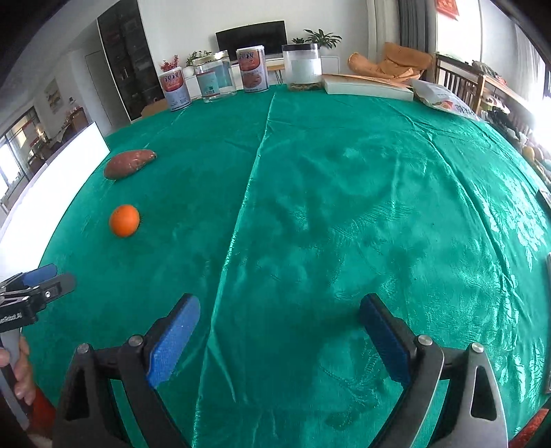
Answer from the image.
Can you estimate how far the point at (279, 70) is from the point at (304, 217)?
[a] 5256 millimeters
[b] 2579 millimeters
b
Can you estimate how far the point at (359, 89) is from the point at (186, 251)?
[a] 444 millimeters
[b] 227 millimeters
a
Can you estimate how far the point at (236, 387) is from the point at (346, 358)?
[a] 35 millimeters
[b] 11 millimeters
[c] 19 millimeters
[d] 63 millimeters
d
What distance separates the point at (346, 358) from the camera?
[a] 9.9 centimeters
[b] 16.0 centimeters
a
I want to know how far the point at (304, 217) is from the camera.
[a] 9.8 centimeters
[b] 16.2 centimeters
b
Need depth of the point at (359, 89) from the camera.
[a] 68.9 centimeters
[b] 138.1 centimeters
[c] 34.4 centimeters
c
